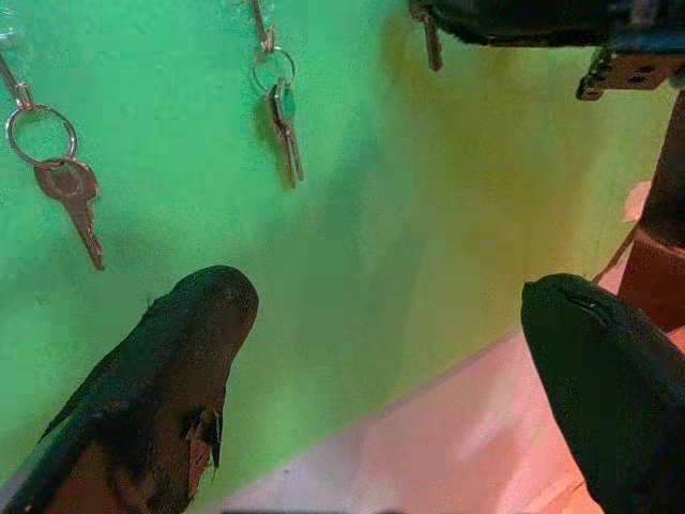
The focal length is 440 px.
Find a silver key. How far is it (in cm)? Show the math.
Position in the image: (282, 101)
Edge pixels: (278, 81), (293, 187)
Apparent size = sqrt((293 - 278)^2 + (187 - 81)^2) = 107 px
Real size: about 5.1 cm
Distance = focal length * real size / apparent size = 440 * 5.1 / 107 = 21.0 cm
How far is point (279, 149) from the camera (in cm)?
20.9
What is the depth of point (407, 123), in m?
0.240
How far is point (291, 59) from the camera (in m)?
0.193
